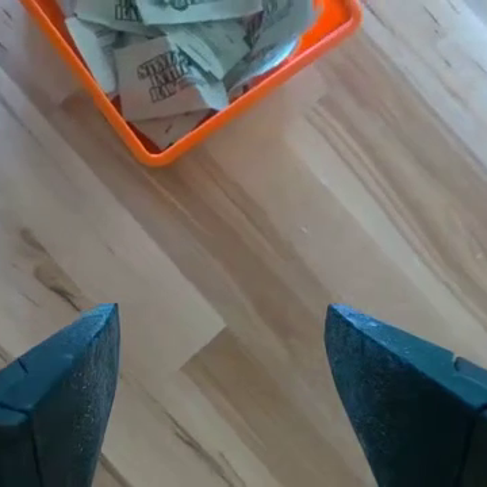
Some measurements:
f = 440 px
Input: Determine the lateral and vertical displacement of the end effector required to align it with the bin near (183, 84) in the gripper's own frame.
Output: left by 1.2 centimeters, up by 5.4 centimeters
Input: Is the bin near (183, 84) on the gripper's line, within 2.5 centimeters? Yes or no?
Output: no
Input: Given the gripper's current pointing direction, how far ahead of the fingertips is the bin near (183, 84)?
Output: approximately 11.4 centimeters
